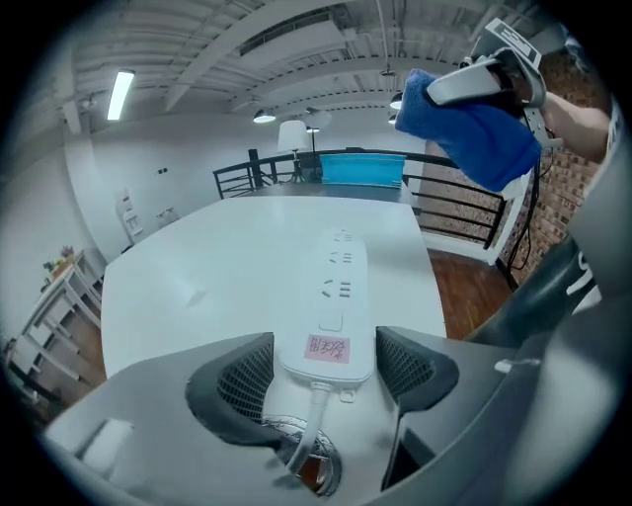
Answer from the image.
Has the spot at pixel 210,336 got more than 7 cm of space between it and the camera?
yes
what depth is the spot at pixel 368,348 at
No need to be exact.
7 cm
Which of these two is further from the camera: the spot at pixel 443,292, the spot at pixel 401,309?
the spot at pixel 443,292
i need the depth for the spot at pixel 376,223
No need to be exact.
28 cm
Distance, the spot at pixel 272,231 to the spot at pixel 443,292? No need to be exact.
129 cm
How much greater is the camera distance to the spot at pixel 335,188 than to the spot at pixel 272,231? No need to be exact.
34 cm
